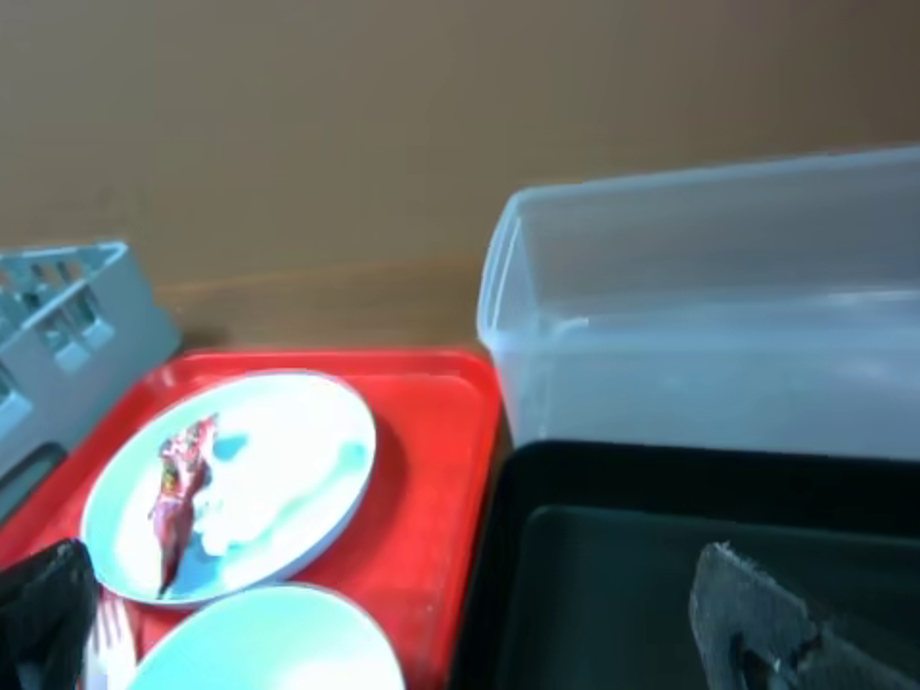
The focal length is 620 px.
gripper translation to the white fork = left by 5.5 in, down by 7.9 in, forward by 5.5 in
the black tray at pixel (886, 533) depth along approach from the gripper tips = 5.7 in
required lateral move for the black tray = right
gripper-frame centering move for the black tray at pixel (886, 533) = right by 8.7 in, down by 4.8 in
